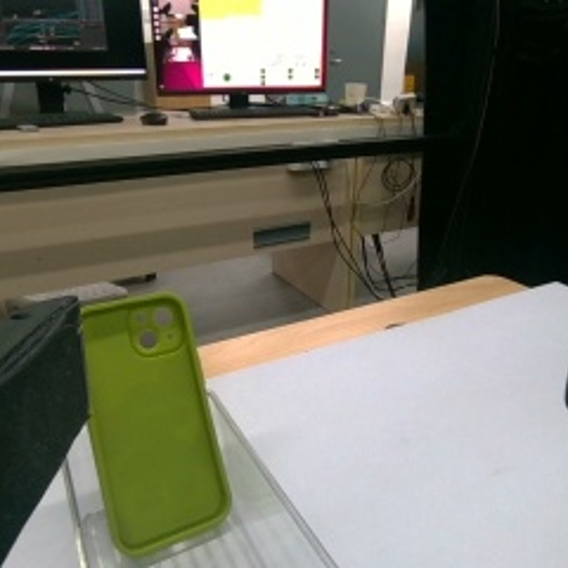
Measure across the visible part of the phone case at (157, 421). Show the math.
Actual span: about 7.4 cm
Endpoints: (92, 435), (210, 410)
Apparent span = sqrt((210 - 92)^2 + (435 - 410)^2) = 121 px
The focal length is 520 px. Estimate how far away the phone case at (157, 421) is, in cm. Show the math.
Depth = focal length * actual span / apparent span = 520 * 7.4 / 121 = 31.8 cm
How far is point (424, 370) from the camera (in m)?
0.50
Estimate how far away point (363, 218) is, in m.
1.80
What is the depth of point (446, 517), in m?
0.34
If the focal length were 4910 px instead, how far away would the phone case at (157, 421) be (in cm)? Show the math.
Depth = focal length * actual span / apparent span = 4910 * 7.4 / 121 = 300.3 cm
